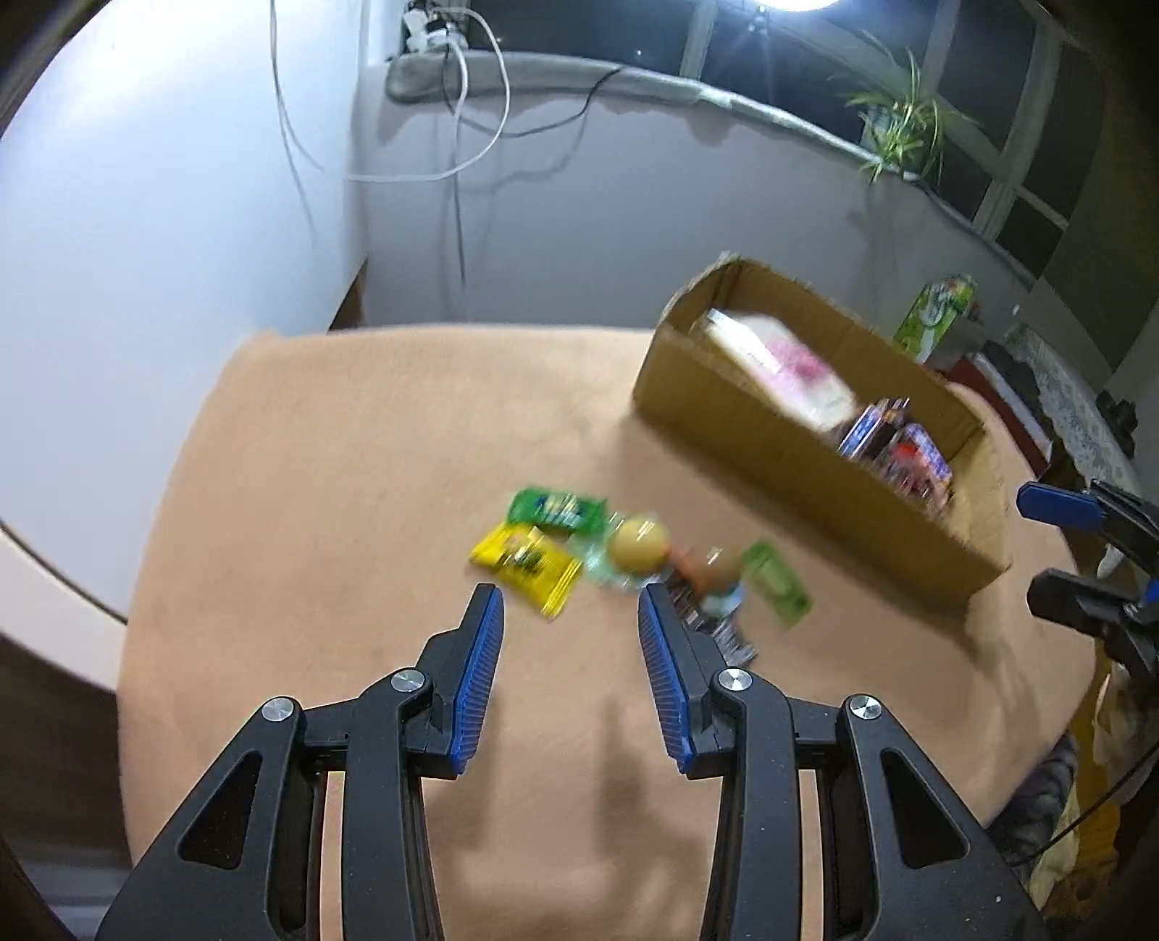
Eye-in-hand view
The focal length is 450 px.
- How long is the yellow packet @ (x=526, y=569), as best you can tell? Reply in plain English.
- Based on the photo, the length of the yellow packet @ (x=526, y=569) is estimated at 4.6 cm.
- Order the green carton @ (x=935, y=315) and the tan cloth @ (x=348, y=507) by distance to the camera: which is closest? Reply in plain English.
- Out of the green carton @ (x=935, y=315) and the tan cloth @ (x=348, y=507), closest to the camera is the tan cloth.
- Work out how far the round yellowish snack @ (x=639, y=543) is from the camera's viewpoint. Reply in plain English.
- Along the camera's viewing axis, the round yellowish snack @ (x=639, y=543) is 19.4 cm out.
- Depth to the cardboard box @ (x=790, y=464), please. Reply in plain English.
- The cardboard box @ (x=790, y=464) appears at a camera distance of 21.1 cm.
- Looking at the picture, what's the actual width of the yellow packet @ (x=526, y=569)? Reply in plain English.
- In reality, the yellow packet @ (x=526, y=569) is 2.8 cm wide.
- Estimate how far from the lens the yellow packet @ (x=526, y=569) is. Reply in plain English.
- The depth at the yellow packet @ (x=526, y=569) is 18.9 cm.
